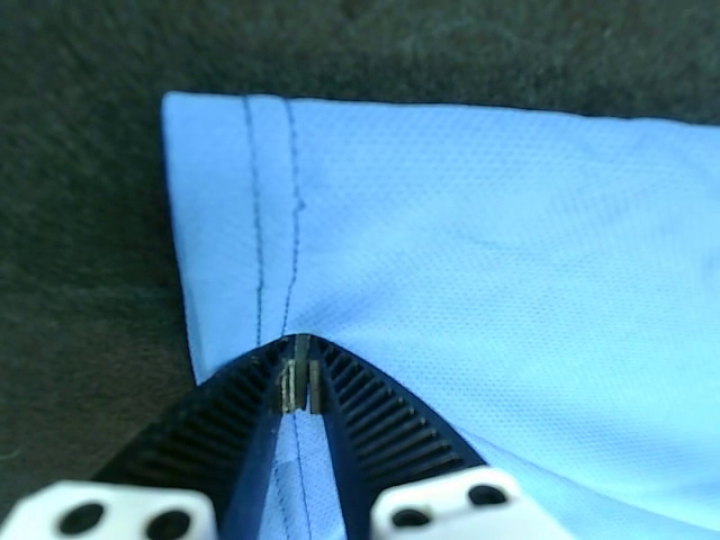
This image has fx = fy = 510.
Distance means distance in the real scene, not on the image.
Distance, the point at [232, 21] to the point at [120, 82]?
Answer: 25 mm
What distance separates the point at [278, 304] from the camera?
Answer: 114 mm
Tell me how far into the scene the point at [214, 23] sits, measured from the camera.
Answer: 98 mm
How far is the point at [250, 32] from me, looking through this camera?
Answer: 99 mm
